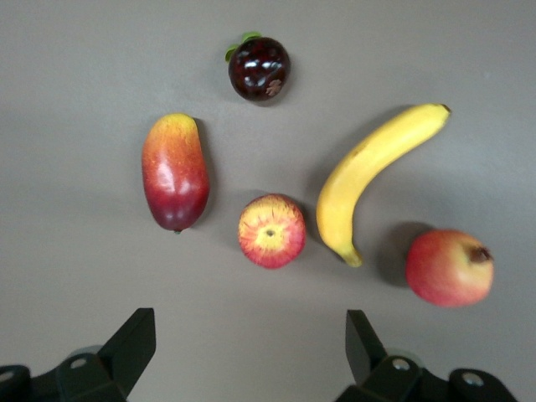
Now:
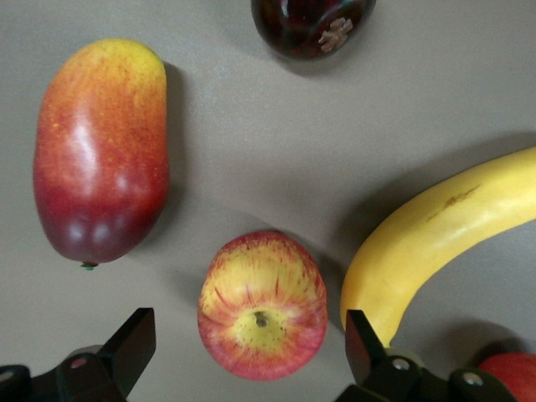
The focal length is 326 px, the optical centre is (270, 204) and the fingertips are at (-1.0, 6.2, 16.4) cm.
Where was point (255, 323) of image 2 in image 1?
[267, 236]
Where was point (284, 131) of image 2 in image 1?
[264, 139]
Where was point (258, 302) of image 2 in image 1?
[266, 223]
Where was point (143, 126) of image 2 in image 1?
[192, 153]
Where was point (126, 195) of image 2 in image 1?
[191, 188]
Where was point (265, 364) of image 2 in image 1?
[277, 255]
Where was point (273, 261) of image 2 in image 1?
[269, 203]
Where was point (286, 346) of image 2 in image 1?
[285, 244]
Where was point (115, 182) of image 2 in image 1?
[185, 182]
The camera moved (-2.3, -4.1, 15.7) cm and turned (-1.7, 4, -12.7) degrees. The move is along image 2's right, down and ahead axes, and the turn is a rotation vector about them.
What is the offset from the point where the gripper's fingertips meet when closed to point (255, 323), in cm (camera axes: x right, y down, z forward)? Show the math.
Match in image 1: (267, 236)
Lens distortion: small
With the camera's turn undone = (267, 236) rotated by (1.7, -4, 12.7) degrees = (238, 222)
Parallax in y = 222 - 323 = -101 px
Pixels from centre = 222 - 204 = 18 px
Depth = (focal length × move down - pixels from centre × move ahead) / parallax = (326 × (-4.1) - 18 × 15.7) / (-101) = (-1336.6 - 282.6) / (-101) = -1619.2 / (-101) = 16.0 cm
Right of the camera = (x - centre x) × depth / focal length = (255 - 270) × 16.0 / 326 = -0.7 cm
Down from the camera = (y - centre y) × depth / focal length = (323 - 204) × 16.0 / 326 = 5.8 cm
From the fingertips = (right, down, depth) - fingertips = (-0.7, 5.8, 16.0) - (-1.0, 6.2, 16.4) = (0.3, -0.4, -0.4) cm
Between the fingers? yes
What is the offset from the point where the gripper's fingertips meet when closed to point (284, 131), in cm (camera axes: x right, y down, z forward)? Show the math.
Match in image 1: (264, 139)
Lens distortion: small
With the camera's turn undone = (264, 139) rotated by (1.7, -4, 12.7) degrees = (257, 127)
Parallax in x = 257 - 284 = -27 px
Pixels from centre = 257 - 270 = -13 px
Depth = (focal length × move right - pixels from centre × move ahead) / parallax = (326 × (-2.3) - (-13) × 15.7) / (-27) = (-749.8 - (-204.1)) / (-27) = -545.7 / (-27) = 20.2 cm
Right of the camera = (x - centre x) × depth / focal length = (284 - 270) × 20.2 / 326 = 0.9 cm
Down from the camera = (y - centre y) × depth / focal length = (131 - 204) × 20.2 / 326 = -4.5 cm
From the fingertips = (right, down, depth) - fingertips = (0.9, -4.5, 20.2) - (-1.0, 6.2, 16.4) = (1.9, -10.7, 3.8) cm
Between the fingers? no
